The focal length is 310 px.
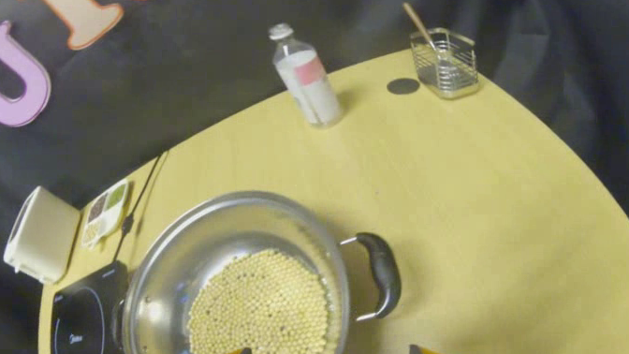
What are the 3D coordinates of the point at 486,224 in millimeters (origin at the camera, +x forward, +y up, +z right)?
(289, -52, 189)

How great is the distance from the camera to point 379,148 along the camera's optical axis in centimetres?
41.8

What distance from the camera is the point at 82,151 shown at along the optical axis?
1.869ft

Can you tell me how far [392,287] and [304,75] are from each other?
335 mm

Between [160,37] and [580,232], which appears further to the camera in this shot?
[160,37]

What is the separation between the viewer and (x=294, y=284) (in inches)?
12.00

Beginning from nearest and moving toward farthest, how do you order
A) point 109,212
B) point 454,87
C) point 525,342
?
point 525,342 < point 454,87 < point 109,212

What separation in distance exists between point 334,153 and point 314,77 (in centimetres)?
13.0

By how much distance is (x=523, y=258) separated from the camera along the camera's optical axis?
0.811 ft

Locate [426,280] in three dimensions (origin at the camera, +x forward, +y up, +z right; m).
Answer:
(0.272, -0.115, 0.114)

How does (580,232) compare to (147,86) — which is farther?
(147,86)

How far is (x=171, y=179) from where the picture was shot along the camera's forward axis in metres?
0.558

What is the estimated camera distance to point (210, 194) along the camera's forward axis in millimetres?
480

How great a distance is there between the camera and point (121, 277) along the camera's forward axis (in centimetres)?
36.8

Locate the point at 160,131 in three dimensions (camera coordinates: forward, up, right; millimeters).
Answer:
(611, 129, -343)

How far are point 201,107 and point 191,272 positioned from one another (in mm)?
409

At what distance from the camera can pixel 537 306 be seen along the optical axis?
0.682ft

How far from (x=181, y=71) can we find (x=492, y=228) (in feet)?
1.985

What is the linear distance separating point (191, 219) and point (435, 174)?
12.12 inches

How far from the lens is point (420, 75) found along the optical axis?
1.576 ft

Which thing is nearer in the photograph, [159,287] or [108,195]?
[159,287]

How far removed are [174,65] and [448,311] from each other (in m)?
0.635

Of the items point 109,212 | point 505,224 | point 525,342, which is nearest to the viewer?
point 525,342
